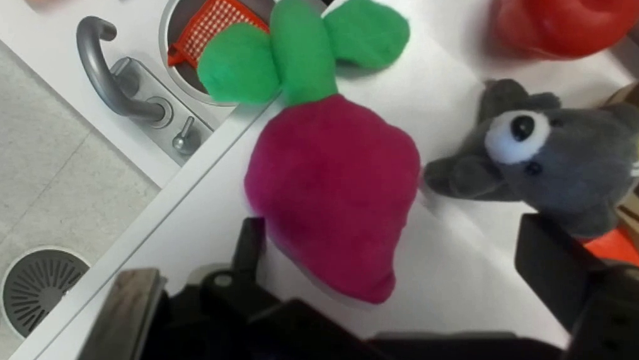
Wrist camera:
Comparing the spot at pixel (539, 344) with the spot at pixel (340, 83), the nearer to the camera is the spot at pixel (539, 344).
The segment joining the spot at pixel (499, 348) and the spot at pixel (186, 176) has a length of 13.9cm.
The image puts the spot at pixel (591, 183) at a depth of 14.0cm.
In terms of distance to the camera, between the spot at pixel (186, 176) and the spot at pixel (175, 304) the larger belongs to the spot at pixel (186, 176).
